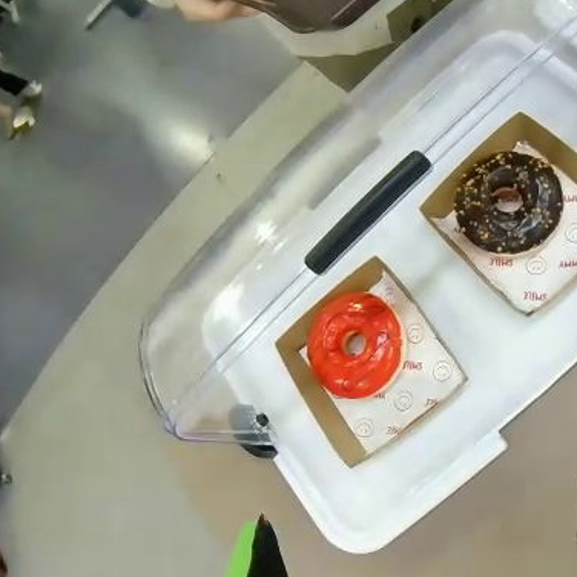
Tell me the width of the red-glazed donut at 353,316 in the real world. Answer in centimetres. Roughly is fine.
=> 9 centimetres
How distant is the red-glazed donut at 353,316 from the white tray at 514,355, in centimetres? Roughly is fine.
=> 14 centimetres
